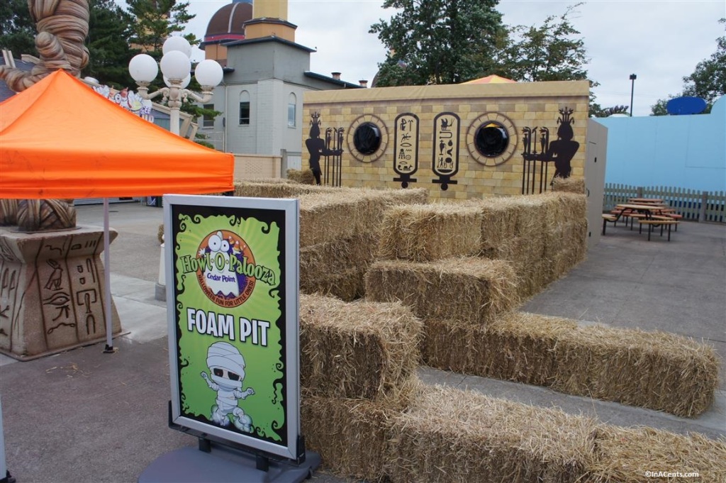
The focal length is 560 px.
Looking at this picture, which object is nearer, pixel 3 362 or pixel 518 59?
pixel 3 362

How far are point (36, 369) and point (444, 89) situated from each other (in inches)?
414

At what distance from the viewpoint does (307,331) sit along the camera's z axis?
11.7 ft

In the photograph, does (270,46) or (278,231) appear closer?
(278,231)

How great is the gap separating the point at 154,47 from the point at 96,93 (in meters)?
23.0

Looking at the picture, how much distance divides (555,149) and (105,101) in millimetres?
9300

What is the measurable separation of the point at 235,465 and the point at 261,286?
45.6 inches

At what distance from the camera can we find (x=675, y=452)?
9.74 feet

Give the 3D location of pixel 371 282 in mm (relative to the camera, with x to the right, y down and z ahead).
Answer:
(90, 416, 5680)

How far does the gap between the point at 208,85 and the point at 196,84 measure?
1847 centimetres

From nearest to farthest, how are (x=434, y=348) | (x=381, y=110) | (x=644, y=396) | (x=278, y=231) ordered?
1. (x=278, y=231)
2. (x=644, y=396)
3. (x=434, y=348)
4. (x=381, y=110)

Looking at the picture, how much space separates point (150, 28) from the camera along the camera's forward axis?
24938 mm

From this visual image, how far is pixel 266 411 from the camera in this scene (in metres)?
3.28

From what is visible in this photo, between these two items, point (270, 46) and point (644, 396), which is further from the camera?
point (270, 46)

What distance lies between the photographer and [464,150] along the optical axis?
1295 cm

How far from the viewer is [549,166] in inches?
469

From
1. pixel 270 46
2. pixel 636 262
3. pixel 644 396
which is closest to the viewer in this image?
pixel 644 396

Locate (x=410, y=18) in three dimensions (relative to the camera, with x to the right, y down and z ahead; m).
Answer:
(2.24, -10.57, 26.64)

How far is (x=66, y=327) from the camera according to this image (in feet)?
18.5

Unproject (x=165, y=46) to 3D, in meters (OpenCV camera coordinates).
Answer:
(-3.39, -3.35, 9.62)

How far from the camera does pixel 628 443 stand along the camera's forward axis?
3.04 meters

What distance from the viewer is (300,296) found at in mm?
4207

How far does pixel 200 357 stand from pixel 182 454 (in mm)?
670
